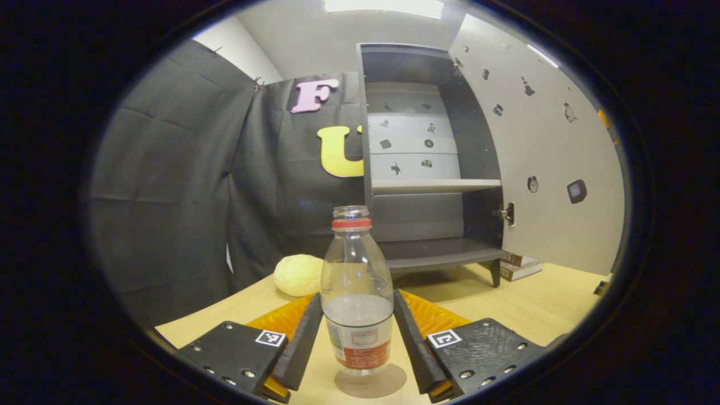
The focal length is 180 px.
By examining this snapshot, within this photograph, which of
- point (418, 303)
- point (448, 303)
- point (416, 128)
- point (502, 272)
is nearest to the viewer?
point (418, 303)

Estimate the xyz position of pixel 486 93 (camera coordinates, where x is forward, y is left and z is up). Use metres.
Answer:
(0.329, -0.361, 0.354)

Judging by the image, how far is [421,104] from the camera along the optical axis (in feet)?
2.243

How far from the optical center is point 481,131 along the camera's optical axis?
1.416 feet

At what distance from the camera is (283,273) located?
1.452 feet

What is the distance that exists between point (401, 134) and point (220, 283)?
1174 mm

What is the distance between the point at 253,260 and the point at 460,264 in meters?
0.988

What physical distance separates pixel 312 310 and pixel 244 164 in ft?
3.302

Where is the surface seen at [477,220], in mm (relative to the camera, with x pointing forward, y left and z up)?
(521, -399, -69)

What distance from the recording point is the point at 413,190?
0.491 m

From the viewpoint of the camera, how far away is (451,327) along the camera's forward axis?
7.6 cm

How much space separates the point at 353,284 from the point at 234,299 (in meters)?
0.517

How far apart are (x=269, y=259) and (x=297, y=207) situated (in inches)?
14.99

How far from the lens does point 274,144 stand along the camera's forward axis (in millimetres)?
865

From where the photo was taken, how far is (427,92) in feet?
2.248

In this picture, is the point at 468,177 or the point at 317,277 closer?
the point at 317,277

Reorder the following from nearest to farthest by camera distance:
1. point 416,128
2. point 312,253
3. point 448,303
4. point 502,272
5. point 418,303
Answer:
point 418,303, point 448,303, point 502,272, point 416,128, point 312,253

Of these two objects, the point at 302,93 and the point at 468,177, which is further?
the point at 302,93

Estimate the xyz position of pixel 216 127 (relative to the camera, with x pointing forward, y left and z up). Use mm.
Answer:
(688, 795, 476)

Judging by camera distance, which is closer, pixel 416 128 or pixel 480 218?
pixel 480 218

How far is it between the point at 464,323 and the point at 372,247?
3.67 inches

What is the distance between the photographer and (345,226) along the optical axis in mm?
127

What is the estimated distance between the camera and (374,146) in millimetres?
684
